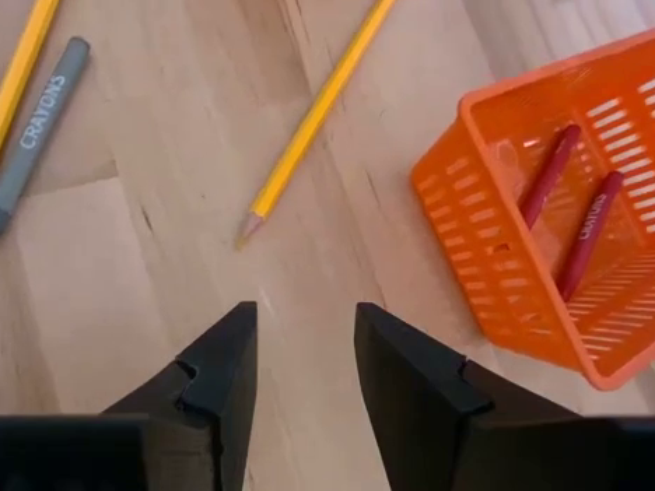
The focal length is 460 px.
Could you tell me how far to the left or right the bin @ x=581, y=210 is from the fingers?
right by 156 mm
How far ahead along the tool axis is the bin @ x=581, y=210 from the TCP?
137 mm
